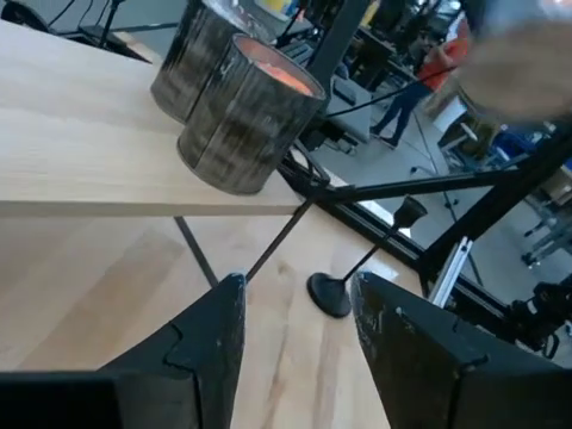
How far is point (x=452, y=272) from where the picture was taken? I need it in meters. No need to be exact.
About 0.66 m.
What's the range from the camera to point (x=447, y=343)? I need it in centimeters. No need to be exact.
About 7 cm.
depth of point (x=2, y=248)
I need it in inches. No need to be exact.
About 12 in.
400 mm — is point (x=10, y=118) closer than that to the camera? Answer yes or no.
Yes.
